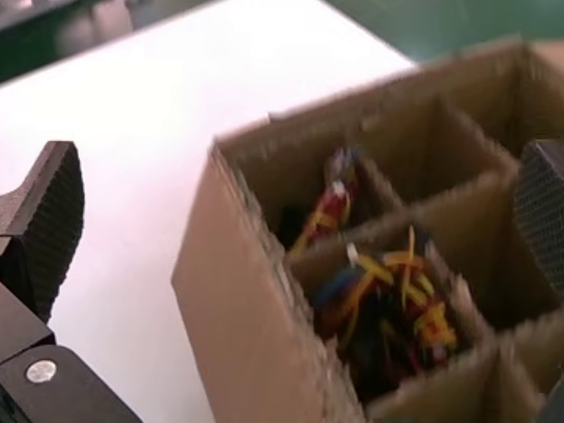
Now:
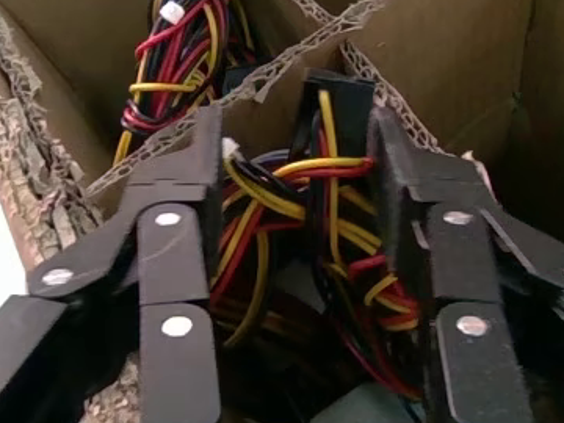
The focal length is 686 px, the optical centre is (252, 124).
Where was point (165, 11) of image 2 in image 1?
[336, 189]
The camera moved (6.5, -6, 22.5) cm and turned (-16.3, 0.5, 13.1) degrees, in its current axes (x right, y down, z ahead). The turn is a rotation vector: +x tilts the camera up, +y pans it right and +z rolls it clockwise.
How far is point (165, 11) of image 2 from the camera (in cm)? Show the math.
Match in image 1: (336, 189)
Lens distortion: small
Without the rotation = (336, 189) rotated by (16.3, -0.5, -13.1) degrees = (322, -27)
Parallax in x = 322 − 165 = 157 px
Pixels from centre = 322 − 252 = 70 px
Depth = (focal length × move right − pixels from centre × move ahead) ÷ parallax = (686 × 6.5 − 70 × 22.5) ÷ 157 = (4459 − 1575) ÷ 157 = 2884 ÷ 157 = 18.4 cm
